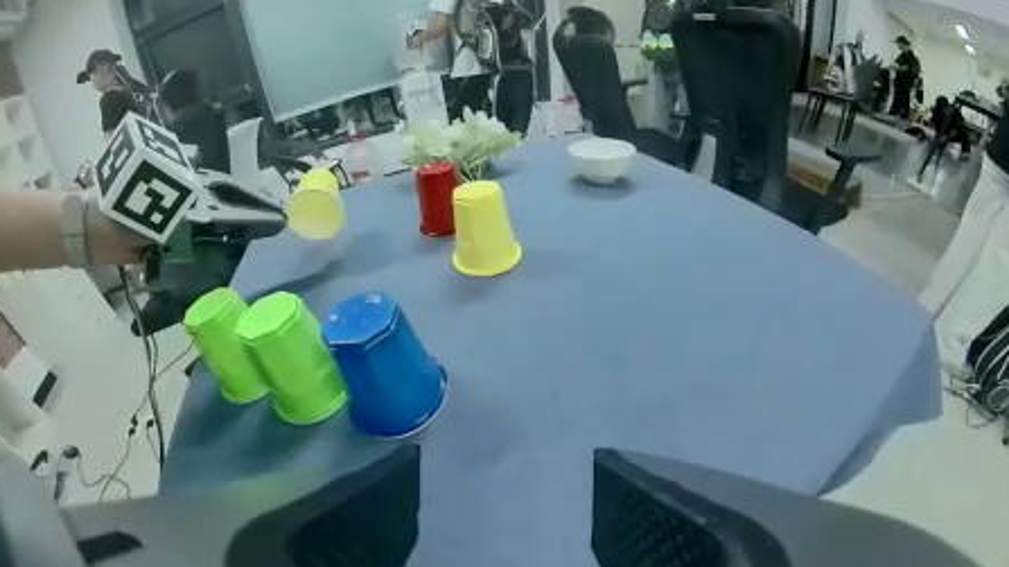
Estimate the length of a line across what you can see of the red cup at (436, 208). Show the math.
Physical size ≈ 8.8 cm
Edge pixels: (436, 163), (436, 236)
Size in pixels = 236 − 163 = 73 px
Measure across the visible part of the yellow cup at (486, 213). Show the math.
Physical size ≈ 9.2 cm
Edge pixels: (486, 181), (486, 274)
Size in pixels = 274 − 181 = 93 px
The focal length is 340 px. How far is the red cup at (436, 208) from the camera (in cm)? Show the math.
Depth = focal length × physical size / size in pixels = 340 × 8.8 / 73 = 41.0 cm
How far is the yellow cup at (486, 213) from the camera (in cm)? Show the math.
Depth = focal length × physical size / size in pixels = 340 × 9.2 / 93 = 33.6 cm
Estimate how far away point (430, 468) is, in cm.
19.4
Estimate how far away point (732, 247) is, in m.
0.337
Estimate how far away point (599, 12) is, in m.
1.067
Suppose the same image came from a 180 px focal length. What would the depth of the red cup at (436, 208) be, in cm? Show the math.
Depth = focal length × physical size / size in pixels = 180 × 8.8 / 73 = 21.7 cm
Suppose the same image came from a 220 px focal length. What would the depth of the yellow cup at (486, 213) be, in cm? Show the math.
Depth = focal length × physical size / size in pixels = 220 × 9.2 / 93 = 21.8 cm
